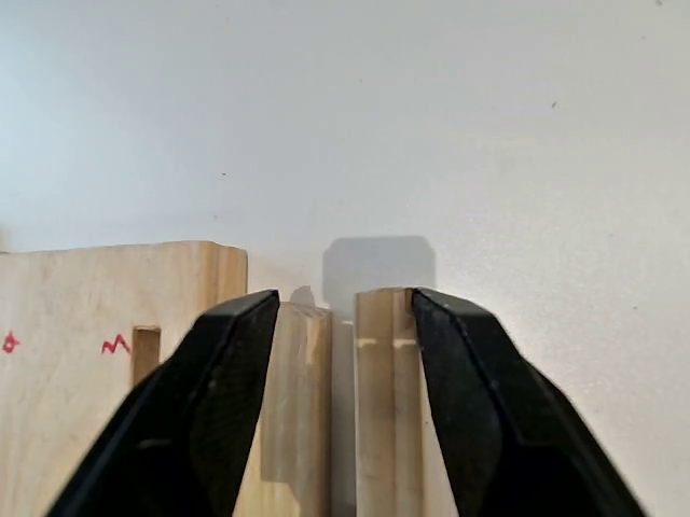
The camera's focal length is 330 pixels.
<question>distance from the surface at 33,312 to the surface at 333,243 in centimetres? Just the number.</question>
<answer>13.5</answer>
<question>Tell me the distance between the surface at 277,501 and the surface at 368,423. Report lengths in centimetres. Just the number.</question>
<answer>4.2</answer>
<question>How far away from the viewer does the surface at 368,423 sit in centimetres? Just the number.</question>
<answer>10.5</answer>
